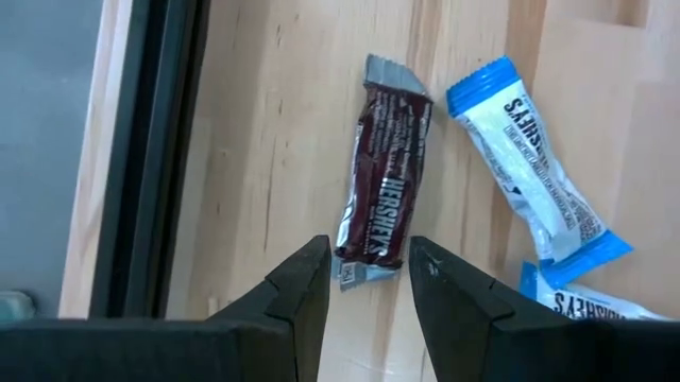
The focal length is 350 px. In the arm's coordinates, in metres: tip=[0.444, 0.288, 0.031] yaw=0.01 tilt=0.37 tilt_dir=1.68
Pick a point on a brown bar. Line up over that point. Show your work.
Brown bar: at (384, 216)
Going straight down, the gripper lands at: (371, 244)
Offset right in the image ≈ 0.005 m
Offset up in the image ≈ 0.011 m
Image right, in the arm's axes = (cos(yaw), sin(yaw)) = (cos(0.01), sin(0.01)) = (1.000, 0.010)
Image up, in the arm's axes = (-sin(yaw), cos(yaw)) = (-0.010, 1.000)
Move = offset right · image right + offset up · image up = 0.005 · (1.000, 0.010) + 0.011 · (-0.010, 1.000) = (0.005, 0.011) m
Goal = tip + move = (0.444, 0.288) + (0.005, 0.011) = (0.449, 0.299) m
Distance to move = √(0.005² + 0.011²) = 0.012 m
Lined up before the move (within 0.02 m)? 0.012 < 0.02, so yes
